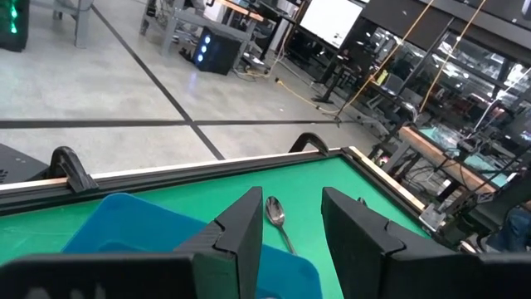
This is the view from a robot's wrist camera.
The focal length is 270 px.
What's the offset between my fingertips and the dark blue bin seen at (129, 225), per axis of my own frame?
Answer:
6.4 inches left, 4.7 inches down, 5.9 inches forward
